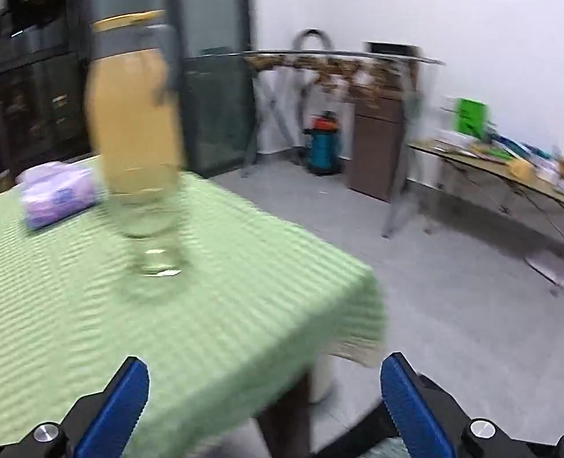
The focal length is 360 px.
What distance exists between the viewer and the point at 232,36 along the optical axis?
7.851ft

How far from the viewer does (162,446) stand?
0.218 metres

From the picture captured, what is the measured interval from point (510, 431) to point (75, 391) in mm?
1191

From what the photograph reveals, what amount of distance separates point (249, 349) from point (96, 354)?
13.8 centimetres

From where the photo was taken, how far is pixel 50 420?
20.5cm

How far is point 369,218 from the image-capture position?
2.058m

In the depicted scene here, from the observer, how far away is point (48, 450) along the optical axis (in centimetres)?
5.7

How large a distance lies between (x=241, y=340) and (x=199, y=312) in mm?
54

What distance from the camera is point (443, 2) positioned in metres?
1.683

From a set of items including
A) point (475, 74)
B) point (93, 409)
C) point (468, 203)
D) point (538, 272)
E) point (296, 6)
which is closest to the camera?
point (93, 409)

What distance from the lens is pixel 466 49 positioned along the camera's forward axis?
1716mm

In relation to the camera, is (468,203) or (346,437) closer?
(346,437)

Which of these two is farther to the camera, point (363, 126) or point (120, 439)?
point (363, 126)

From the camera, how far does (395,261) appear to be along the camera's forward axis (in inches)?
65.92

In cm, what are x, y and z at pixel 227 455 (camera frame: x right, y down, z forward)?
(-14.9, 63.1, 83.9)

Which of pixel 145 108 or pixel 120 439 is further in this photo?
pixel 145 108

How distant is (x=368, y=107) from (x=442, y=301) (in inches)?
49.21

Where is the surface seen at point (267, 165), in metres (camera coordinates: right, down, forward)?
(-0.120, -0.527, 2.932)

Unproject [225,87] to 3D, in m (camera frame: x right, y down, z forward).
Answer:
(-0.418, -1.085, 2.534)

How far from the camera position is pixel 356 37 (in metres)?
2.252

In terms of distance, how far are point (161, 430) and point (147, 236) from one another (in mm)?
195

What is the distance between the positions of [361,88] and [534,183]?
1.067m

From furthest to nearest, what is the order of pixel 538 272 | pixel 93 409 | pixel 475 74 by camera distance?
pixel 475 74
pixel 538 272
pixel 93 409
